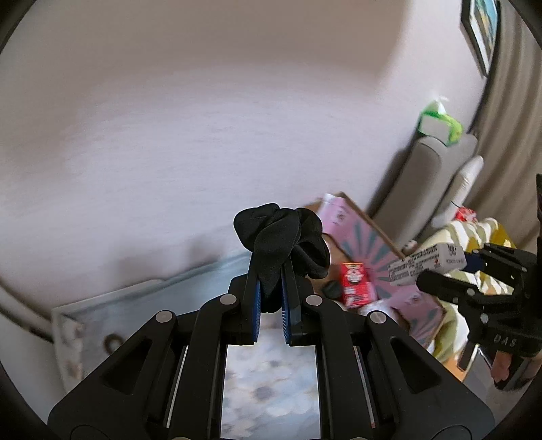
Operator: Could you work out the distance between the surface at (206, 376) and the surface at (426, 140)? Report lengths in inches. Format: JSON
Robot: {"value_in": 26.4}
Operator: Could you work out the distance between the surface at (269, 359) and the surface at (217, 281)? Report lengths in inches. Format: JSON
Robot: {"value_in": 7.1}
Operator: Could you work out the distance between the surface at (116, 336) and the surface at (374, 190)? Report lengths in inches. Format: JSON
Robot: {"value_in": 29.5}
Operator: What's the distance to the surface at (217, 281) from the camera position? Report lengths in inches. Format: JSON
Robot: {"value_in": 15.1}
Operator: What's the distance from my viewpoint to the surface at (116, 336)? Report lengths in inches. Format: JSON
Robot: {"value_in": 10.5}
